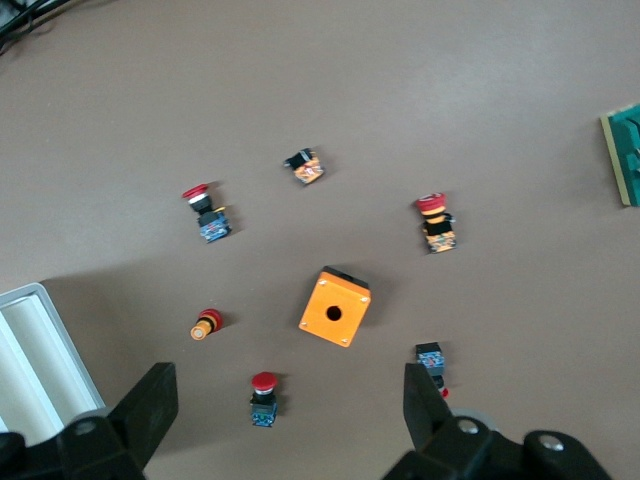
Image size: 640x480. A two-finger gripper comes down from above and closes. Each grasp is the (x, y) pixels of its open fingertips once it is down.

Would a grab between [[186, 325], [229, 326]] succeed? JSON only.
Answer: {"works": true}

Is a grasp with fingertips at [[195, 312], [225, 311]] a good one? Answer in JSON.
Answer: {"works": false, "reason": "slips"}

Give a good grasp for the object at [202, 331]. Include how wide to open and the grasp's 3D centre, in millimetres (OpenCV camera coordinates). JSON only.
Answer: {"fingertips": [[192, 322], [222, 323]], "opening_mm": 47, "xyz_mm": [-175, 119, 586]}

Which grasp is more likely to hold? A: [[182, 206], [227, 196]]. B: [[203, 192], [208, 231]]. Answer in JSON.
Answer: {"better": "A", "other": "too_narrow"}

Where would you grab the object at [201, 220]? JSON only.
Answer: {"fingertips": [[195, 219], [226, 204]]}

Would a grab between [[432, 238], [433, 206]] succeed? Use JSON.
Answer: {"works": false, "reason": "too_narrow"}

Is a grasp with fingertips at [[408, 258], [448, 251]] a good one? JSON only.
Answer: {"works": false, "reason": "finger_hits_object"}

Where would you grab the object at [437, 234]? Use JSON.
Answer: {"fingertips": [[415, 227], [458, 215]]}

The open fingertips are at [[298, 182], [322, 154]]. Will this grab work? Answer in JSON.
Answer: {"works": true}

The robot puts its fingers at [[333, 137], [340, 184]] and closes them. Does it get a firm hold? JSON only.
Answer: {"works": false, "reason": "misses"}

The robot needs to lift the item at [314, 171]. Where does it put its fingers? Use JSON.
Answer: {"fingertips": [[302, 142], [309, 188]]}

